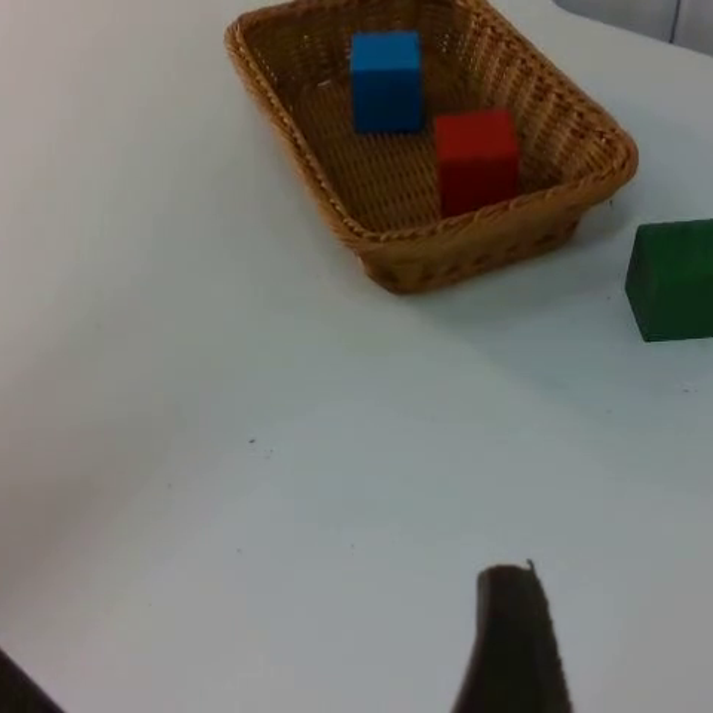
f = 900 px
After applying np.flipud to the image, which would appear lower, the green cube at column 688, row 274 or the red cube at column 476, row 144?

the red cube

Of the red cube at column 476, row 144 or the green cube at column 688, row 274, which would a right-moving sweep hit last?

the green cube

If you're looking at the red cube at column 476, row 144 in the image and want to look at the green cube at column 688, row 274 next, which way do you shift your gaze, right or left?

right

